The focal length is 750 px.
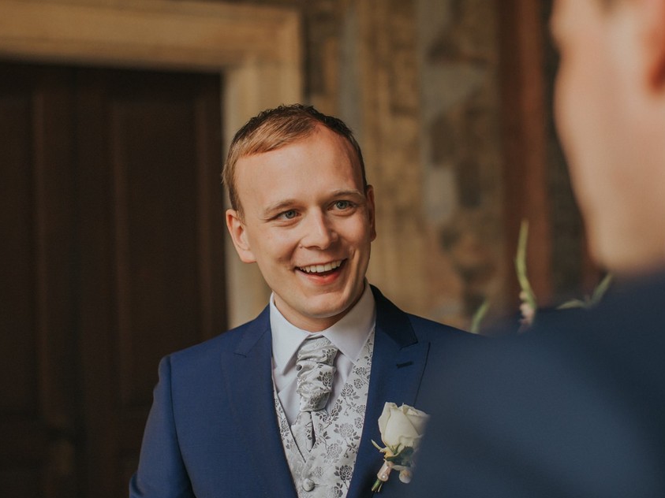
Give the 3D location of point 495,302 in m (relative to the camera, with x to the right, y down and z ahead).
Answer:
(0.63, 0.21, 2.91)

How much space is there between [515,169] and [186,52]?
4.31 feet

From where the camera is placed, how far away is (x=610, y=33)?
0.43m

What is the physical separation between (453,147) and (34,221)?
1547mm

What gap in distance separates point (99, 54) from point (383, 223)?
1.15 meters

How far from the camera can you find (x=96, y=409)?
8.19 feet

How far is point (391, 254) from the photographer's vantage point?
2.74m

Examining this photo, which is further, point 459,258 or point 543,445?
point 459,258

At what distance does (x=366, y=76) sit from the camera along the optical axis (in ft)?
9.07

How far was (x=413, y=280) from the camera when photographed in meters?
2.77

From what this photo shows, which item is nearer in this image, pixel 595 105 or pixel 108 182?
pixel 595 105

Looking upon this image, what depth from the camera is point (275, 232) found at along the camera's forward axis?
1115mm

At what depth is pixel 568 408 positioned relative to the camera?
0.40 meters

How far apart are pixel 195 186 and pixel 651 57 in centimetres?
239

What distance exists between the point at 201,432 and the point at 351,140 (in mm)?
496

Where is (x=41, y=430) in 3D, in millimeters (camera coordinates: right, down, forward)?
(-955, 597, 2460)

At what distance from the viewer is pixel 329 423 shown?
1106 millimetres

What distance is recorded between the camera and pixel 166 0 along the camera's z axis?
102 inches

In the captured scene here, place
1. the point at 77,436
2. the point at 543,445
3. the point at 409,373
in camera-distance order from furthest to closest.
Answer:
the point at 77,436 > the point at 409,373 > the point at 543,445

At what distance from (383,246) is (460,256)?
34 centimetres

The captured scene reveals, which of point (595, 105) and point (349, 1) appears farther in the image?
point (349, 1)

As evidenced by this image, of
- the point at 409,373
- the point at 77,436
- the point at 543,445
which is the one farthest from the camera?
the point at 77,436

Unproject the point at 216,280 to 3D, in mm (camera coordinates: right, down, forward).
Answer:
(-415, 115, 2686)
